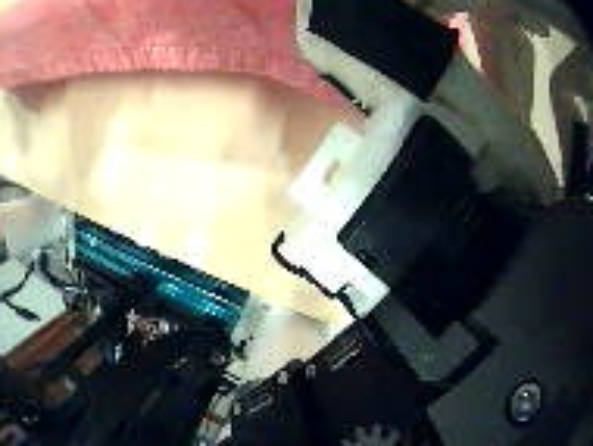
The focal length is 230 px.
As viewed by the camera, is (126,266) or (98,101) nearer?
(98,101)

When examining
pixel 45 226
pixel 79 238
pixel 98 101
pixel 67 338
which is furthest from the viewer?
pixel 67 338

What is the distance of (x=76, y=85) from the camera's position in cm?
17.3

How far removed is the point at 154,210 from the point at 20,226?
241mm

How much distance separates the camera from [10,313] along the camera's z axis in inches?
27.56

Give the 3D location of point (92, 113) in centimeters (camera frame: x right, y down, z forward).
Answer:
(-21.8, -13.5, 18.6)

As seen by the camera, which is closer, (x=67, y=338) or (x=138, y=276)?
(x=138, y=276)

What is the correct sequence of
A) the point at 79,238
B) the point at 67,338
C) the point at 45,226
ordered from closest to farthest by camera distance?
1. the point at 45,226
2. the point at 79,238
3. the point at 67,338

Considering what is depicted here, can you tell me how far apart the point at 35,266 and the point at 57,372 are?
0.306 meters

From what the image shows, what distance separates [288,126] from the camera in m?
0.196

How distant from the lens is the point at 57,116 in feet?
0.599

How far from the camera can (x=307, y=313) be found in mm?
247

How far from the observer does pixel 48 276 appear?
28.2 centimetres

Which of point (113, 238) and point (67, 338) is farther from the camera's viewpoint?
point (67, 338)

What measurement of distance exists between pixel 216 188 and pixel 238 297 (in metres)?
0.160

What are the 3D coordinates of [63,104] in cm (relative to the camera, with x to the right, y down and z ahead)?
(-27.1, -16.4, 17.9)

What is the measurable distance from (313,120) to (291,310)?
19.3 centimetres

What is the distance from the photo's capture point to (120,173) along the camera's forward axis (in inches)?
8.16

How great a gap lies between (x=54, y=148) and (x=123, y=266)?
8.44 inches

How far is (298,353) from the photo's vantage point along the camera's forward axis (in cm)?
20.6

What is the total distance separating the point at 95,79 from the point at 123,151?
0.322 ft

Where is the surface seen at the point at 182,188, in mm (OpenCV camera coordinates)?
(-109, -36, 212)

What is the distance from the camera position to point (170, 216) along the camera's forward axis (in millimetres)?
221
